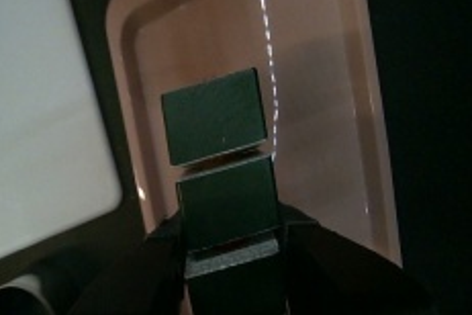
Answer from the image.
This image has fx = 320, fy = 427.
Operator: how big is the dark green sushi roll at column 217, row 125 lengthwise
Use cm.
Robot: ~3.1 centimeters
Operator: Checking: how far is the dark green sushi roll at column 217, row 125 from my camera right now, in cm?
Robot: ~10.3 centimeters
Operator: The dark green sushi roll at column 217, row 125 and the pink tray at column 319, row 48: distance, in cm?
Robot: ~12.2 centimeters
